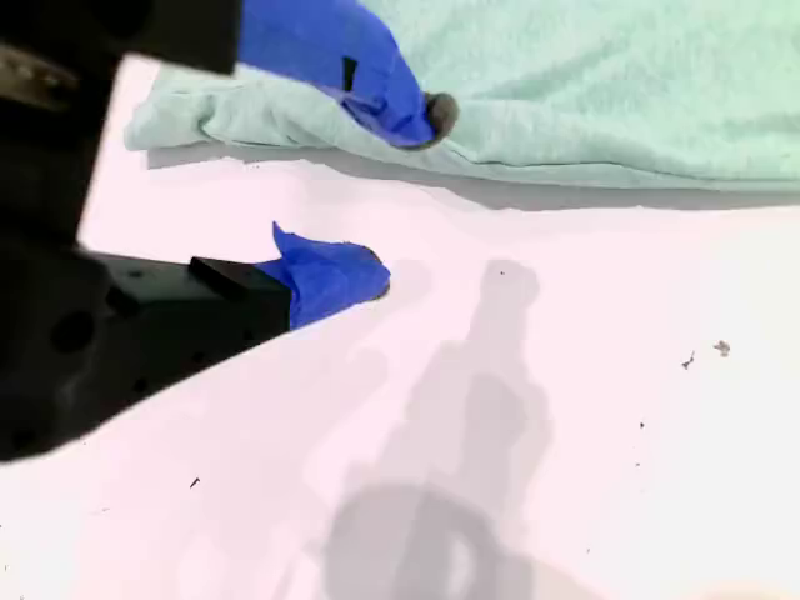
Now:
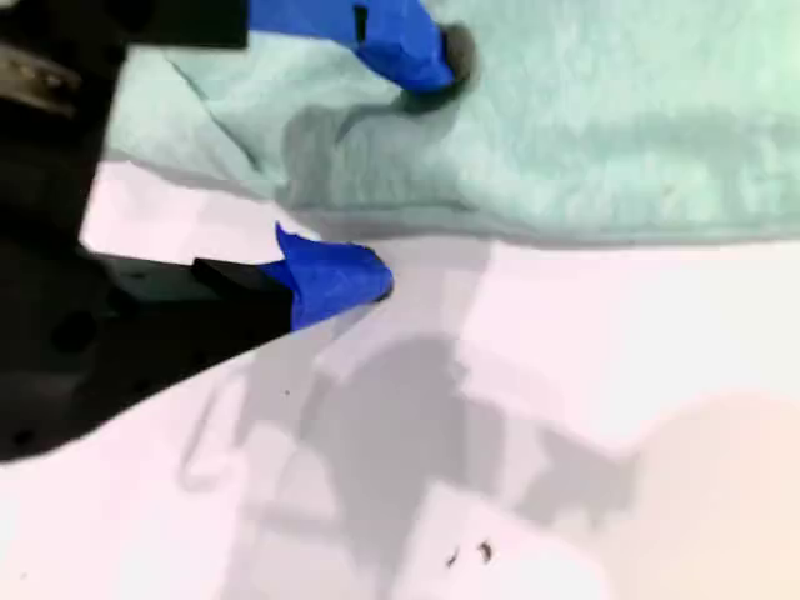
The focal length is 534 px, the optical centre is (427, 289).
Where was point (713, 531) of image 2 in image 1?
out of view
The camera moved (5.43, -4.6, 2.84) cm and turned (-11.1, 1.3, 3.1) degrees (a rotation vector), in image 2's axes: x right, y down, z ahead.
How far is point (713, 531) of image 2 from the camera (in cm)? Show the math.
Match in image 1: out of view, so can't triangulate
Depth ≈ 9.0 cm
